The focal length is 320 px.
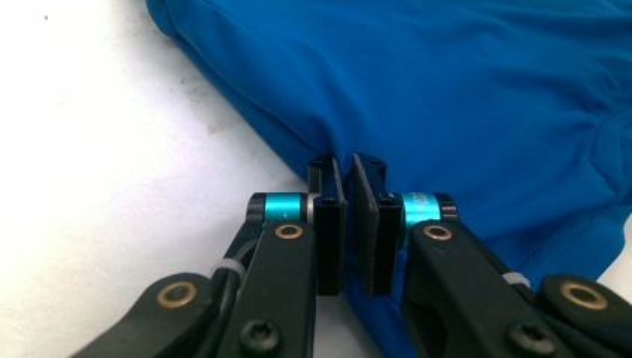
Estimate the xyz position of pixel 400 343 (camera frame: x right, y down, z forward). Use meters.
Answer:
(0.022, 0.042, 0.082)

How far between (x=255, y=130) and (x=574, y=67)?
0.563 feet

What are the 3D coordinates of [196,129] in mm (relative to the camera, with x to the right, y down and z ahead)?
(-45, -19, 121)

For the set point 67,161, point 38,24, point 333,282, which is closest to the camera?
point 333,282

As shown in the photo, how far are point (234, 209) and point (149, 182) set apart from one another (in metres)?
0.03

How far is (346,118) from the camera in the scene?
0.366 ft

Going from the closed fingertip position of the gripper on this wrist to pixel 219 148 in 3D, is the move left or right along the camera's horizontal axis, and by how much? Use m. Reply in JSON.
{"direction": "left", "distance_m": 0.045}

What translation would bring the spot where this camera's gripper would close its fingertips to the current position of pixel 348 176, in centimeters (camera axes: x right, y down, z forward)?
(0.0, -0.8, -1.2)

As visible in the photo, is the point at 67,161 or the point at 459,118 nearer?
the point at 67,161

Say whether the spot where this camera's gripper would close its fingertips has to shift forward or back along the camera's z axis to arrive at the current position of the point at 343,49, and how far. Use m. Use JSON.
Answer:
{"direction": "forward", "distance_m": 0.028}

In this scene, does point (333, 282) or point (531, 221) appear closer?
point (333, 282)

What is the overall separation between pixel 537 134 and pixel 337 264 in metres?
0.11

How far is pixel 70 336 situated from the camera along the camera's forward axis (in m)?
0.08

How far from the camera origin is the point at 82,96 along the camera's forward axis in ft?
0.39

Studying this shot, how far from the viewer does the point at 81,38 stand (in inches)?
5.21

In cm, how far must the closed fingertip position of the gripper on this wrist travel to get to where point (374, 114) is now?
3.5

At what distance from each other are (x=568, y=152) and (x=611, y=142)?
27mm

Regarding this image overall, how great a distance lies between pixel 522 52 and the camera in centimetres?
17.0

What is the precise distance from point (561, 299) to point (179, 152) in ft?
0.37

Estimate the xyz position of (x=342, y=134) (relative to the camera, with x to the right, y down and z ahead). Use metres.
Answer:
(0.008, -0.014, 0.105)

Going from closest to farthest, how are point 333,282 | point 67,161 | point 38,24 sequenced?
point 333,282 → point 67,161 → point 38,24

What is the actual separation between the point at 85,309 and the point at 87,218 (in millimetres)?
27

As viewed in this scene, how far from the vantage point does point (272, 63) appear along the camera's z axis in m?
0.10

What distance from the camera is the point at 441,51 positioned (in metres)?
0.16

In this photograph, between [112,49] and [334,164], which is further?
[112,49]

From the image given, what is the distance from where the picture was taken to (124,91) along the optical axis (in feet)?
0.40

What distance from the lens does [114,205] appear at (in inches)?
4.00
